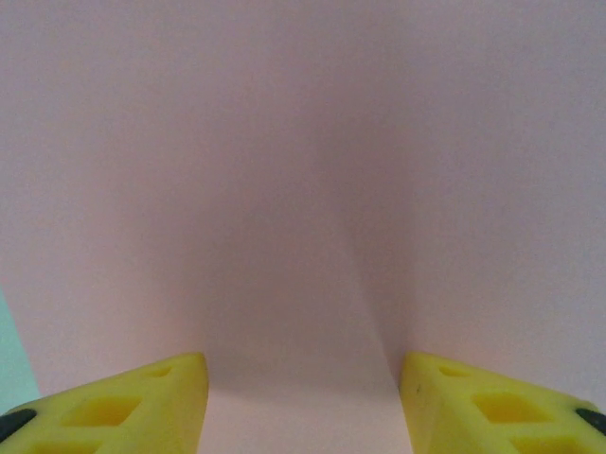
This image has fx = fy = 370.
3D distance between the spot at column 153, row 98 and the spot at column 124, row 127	0.4 in
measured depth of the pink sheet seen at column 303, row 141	3.4 in
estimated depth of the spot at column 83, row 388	2.8 in
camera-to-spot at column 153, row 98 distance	3.5 in
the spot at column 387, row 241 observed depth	3.5 in
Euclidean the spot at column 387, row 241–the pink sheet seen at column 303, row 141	1.2 in
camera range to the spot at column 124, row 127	3.6 in
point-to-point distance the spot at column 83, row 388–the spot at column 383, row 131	3.2 in
